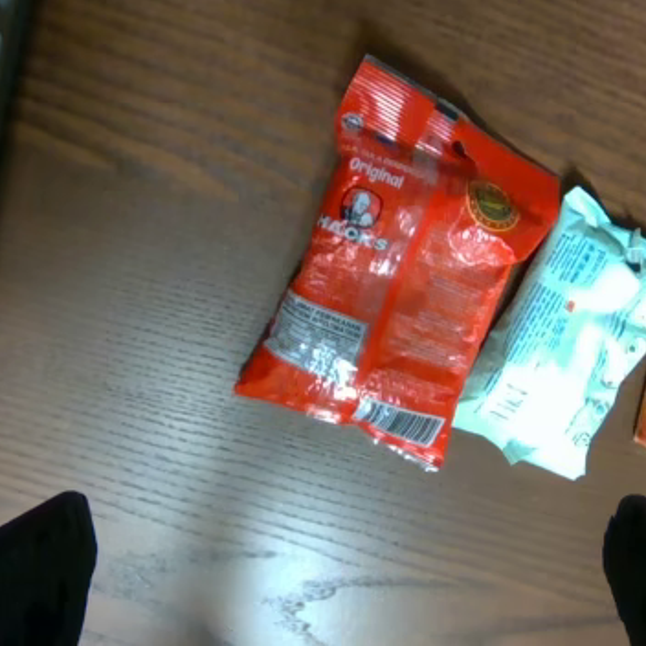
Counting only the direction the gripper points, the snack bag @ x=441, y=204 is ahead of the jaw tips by 18 cm.
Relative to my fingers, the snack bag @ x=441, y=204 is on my right.
